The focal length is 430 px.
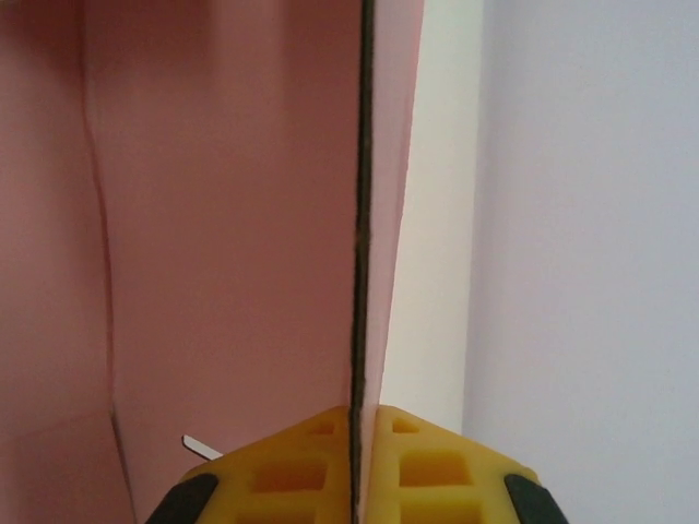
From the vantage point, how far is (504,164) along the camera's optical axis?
42.9 cm

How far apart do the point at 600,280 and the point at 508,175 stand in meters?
0.137

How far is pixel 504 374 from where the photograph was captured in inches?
20.70

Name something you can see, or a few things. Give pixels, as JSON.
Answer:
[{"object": "upright pink panel", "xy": [218, 218]}]

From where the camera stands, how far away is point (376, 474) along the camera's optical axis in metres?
0.063

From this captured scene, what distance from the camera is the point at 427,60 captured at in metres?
0.289

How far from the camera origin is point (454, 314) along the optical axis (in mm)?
430

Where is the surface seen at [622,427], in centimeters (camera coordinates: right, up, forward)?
(29.5, -18.1, 46.1)

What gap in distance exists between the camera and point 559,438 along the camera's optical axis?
514 mm

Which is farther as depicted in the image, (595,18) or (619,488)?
(619,488)

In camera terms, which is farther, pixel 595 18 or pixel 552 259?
pixel 552 259

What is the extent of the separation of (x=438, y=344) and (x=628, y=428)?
24.7 cm

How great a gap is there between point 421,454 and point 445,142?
0.987 feet

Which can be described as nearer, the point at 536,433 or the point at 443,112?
the point at 443,112

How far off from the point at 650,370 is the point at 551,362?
3.71 inches

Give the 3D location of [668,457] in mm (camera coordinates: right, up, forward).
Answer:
(333, -207, 444)

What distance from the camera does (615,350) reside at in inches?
17.11

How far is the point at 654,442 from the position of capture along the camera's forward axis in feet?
1.465
